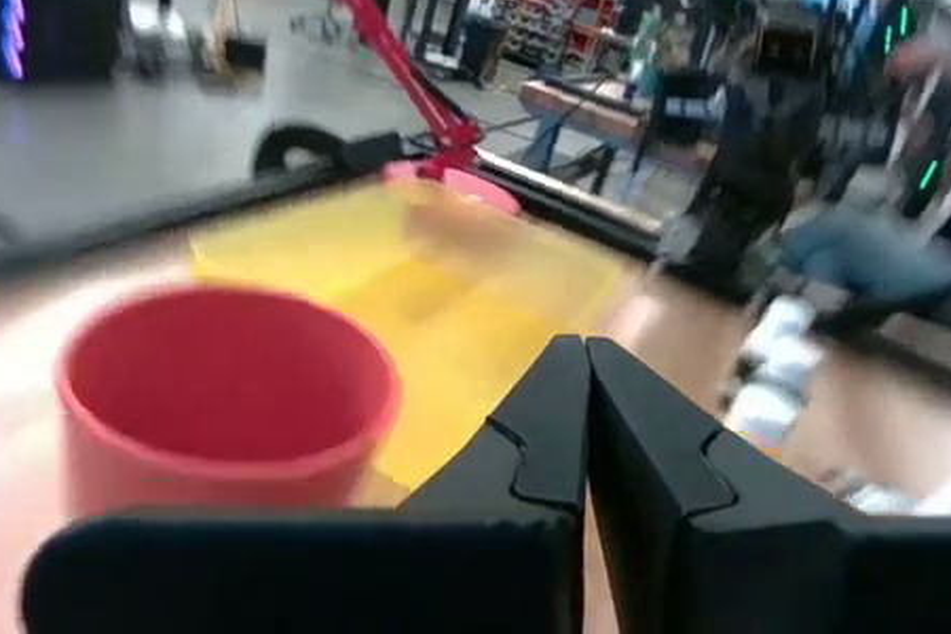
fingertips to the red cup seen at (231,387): 161 mm
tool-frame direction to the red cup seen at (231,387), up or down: Down
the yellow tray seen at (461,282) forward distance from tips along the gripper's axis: 408 mm
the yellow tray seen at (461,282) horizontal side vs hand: Left
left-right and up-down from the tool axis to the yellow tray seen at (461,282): Left 55 mm, then down 146 mm
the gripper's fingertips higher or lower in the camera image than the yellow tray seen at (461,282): Lower
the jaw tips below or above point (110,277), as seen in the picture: Below
